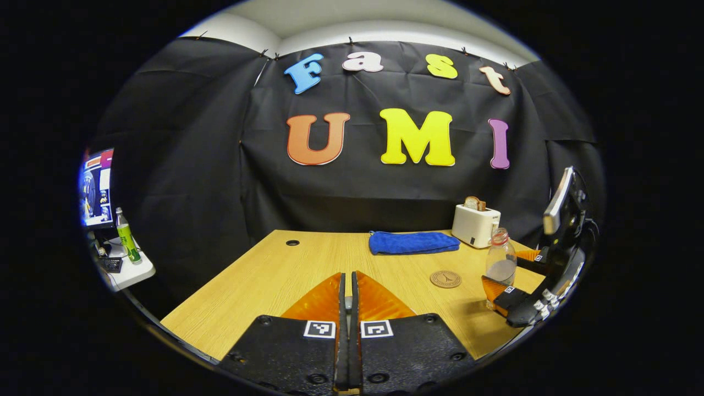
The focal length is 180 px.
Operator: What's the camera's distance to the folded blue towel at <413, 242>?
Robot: 57.6 cm
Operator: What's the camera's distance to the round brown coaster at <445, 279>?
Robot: 37.0 cm
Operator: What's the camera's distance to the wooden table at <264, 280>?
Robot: 36.7 cm
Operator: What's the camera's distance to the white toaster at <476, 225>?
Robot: 52.1 cm
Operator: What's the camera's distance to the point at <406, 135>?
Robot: 69.1 cm
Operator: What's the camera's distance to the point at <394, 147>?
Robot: 70.4 cm
